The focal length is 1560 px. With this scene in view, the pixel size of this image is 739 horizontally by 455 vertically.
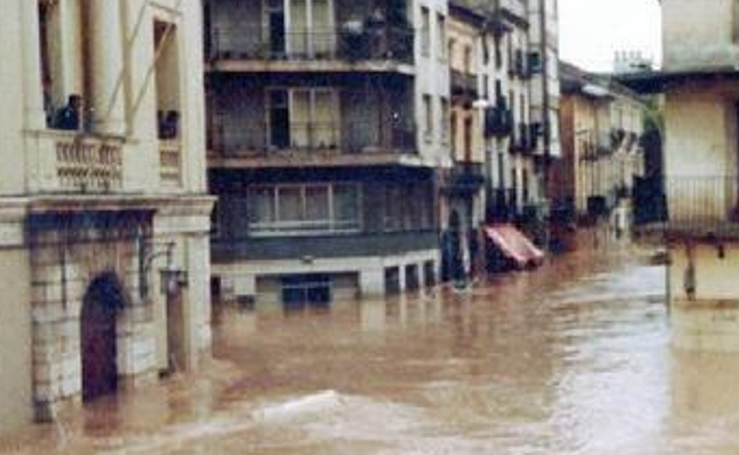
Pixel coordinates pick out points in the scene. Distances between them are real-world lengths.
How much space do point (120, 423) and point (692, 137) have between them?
13.6 m

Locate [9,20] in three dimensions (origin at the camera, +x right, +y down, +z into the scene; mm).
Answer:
(-5185, -2997, 22849)

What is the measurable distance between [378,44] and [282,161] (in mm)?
5097

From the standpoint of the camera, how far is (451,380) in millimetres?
29925

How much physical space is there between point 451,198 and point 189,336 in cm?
3047

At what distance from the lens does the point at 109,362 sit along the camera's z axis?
27.3 meters

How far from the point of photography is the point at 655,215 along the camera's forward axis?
1410 inches

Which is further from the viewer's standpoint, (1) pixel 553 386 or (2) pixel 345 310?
(2) pixel 345 310

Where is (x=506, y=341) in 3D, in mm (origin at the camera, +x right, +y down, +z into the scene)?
(3256, 2716, 37127)

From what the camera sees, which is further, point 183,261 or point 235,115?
point 235,115

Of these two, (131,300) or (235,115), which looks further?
(235,115)

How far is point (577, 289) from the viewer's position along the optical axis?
53116mm

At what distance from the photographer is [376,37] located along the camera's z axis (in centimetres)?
5058

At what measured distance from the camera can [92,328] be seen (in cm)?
2678

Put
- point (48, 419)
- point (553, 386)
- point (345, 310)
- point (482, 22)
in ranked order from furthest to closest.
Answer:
1. point (482, 22)
2. point (345, 310)
3. point (553, 386)
4. point (48, 419)

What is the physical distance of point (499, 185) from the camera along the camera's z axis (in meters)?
68.4

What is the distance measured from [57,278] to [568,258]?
2025 inches

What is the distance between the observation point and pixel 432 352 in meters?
35.3

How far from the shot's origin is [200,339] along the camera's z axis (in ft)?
102

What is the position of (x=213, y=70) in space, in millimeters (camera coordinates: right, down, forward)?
(-4820, -4871, 48545)

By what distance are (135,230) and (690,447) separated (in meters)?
10.7

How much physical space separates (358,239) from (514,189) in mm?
21455

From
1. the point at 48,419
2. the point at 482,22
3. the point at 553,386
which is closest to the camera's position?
the point at 48,419
